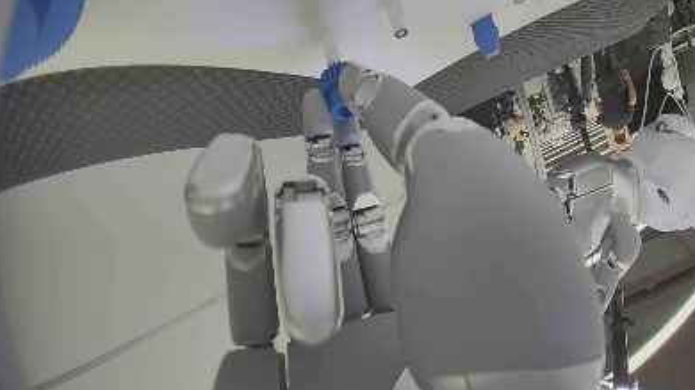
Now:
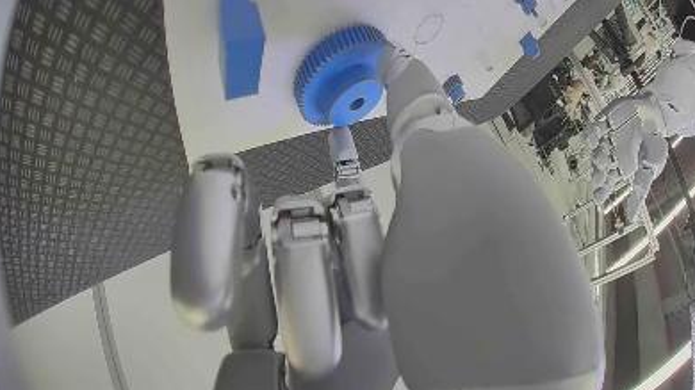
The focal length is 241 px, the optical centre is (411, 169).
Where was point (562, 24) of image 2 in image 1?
[533, 37]
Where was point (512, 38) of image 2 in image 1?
[461, 10]
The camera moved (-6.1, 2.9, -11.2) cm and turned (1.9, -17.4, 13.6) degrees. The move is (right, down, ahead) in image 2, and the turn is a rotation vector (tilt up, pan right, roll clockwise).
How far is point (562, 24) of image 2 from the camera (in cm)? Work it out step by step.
Match in image 1: (533, 37)
Lens distortion: too large to triangulate
Estimated depth ≈ 32.3 cm
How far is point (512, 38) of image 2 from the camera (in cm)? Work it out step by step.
Match in image 1: (461, 10)
Lens distortion: too large to triangulate
Estimated depth ≈ 25.3 cm
